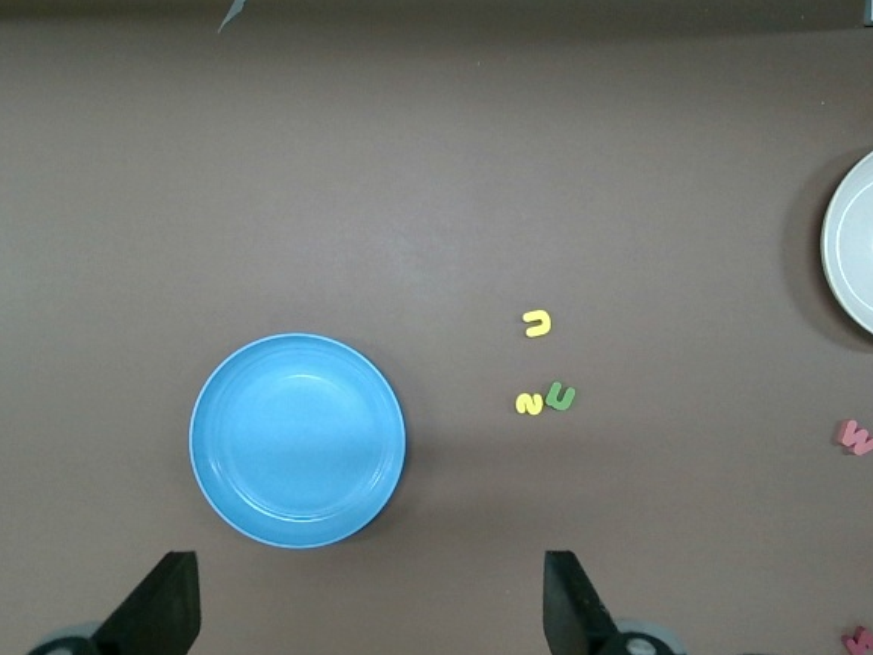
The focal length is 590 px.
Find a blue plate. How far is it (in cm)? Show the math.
Location: (295, 422)
Edge pixels: (189, 440), (404, 440)
Span in the image = 404 - 189 = 215 px
Physical span ~ 19.9 cm
Distance from the camera = focal length * physical span / span in the image = 590 * 19.9 / 215 = 54.6 cm
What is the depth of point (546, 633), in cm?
14.7
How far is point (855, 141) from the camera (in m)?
0.55
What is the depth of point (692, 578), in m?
0.56
